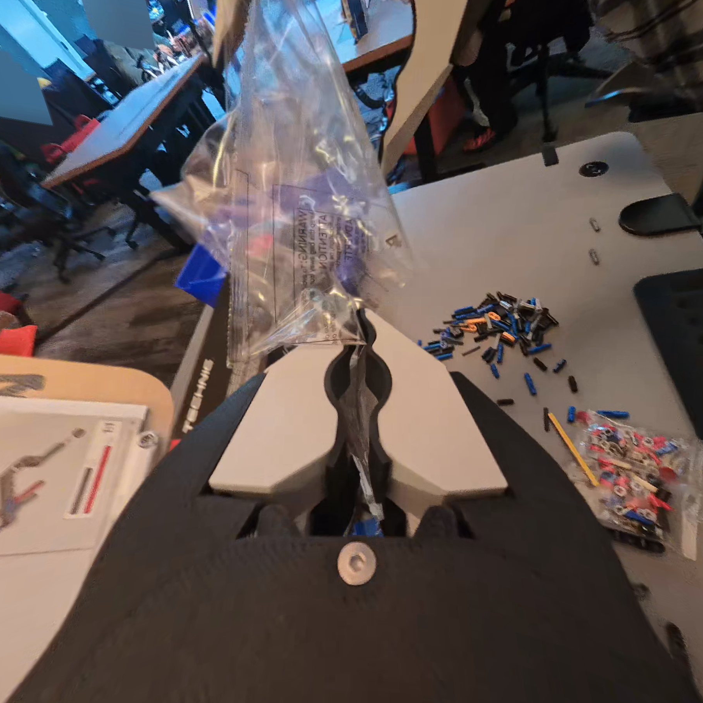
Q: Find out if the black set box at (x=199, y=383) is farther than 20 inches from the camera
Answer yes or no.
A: No.
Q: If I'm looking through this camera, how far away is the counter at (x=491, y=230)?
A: 18.2 inches.
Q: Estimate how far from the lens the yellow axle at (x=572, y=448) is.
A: 11.4 inches.
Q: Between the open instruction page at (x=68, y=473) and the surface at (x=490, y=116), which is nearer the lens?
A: The open instruction page at (x=68, y=473).
